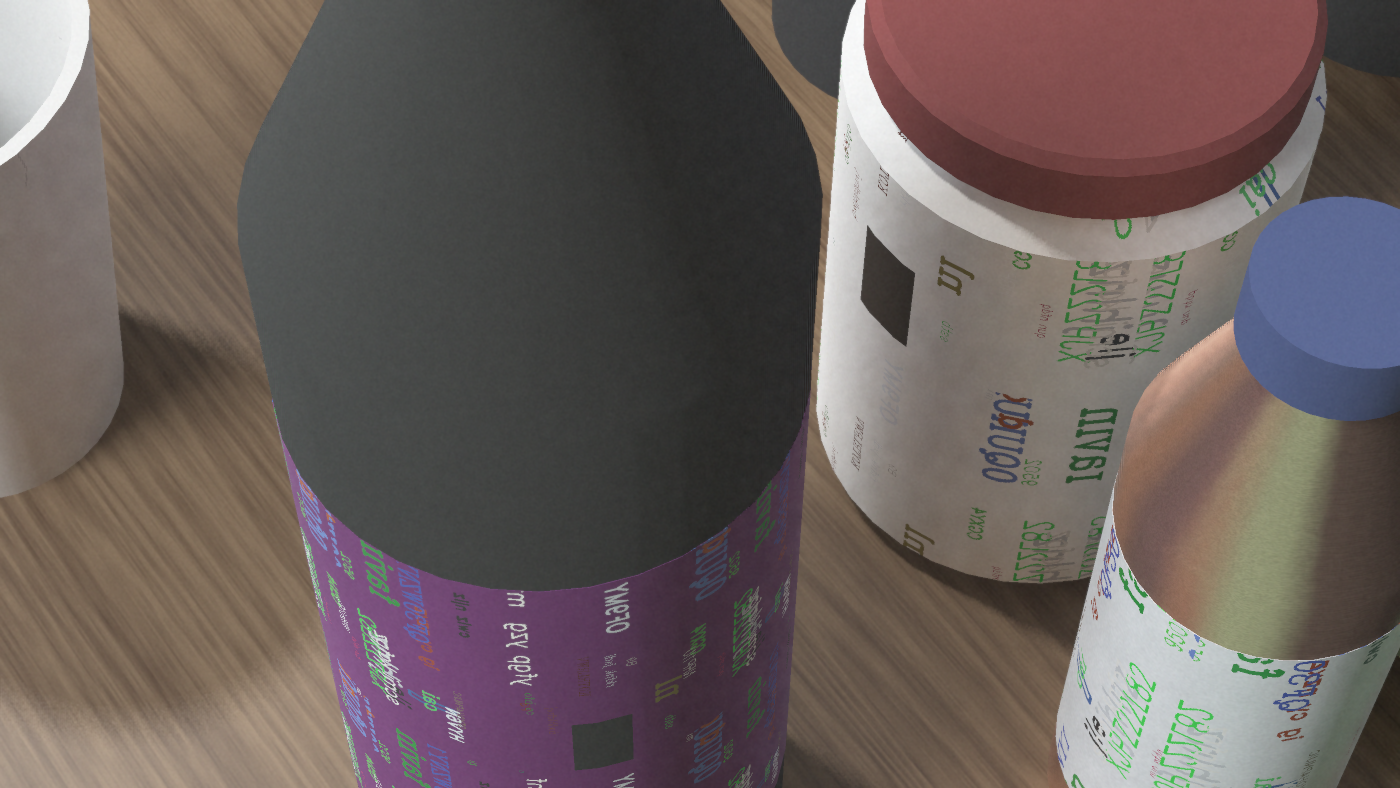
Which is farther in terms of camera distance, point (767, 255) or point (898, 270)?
point (898, 270)

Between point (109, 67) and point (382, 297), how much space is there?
305mm

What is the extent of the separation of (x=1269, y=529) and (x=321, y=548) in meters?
0.14

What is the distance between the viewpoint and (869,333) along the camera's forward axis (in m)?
0.49

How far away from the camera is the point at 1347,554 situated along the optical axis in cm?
40.3

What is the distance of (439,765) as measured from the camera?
1.362ft

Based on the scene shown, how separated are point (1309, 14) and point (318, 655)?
0.22 metres

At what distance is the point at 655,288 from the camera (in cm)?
32.7

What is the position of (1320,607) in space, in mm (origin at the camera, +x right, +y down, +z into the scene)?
(93, 32, 408)

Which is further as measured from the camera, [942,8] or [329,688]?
[329,688]

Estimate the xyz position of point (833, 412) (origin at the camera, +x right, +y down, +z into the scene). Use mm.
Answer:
(26, 4, 532)

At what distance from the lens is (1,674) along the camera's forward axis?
52.5 centimetres

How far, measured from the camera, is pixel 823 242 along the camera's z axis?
0.58 m

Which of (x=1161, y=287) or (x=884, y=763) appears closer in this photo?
(x=1161, y=287)

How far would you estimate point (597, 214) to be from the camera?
1.045 feet

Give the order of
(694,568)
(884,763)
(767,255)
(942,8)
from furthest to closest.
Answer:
(884,763), (942,8), (694,568), (767,255)

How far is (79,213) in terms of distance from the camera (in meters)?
0.49

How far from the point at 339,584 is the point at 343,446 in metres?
0.04

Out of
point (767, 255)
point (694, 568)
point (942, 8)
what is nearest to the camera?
point (767, 255)

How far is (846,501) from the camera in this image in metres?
0.55

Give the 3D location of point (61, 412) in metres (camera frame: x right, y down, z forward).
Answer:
(-0.125, 0.004, 0.533)

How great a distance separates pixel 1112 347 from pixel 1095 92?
49mm

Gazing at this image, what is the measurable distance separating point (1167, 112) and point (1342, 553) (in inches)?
3.10
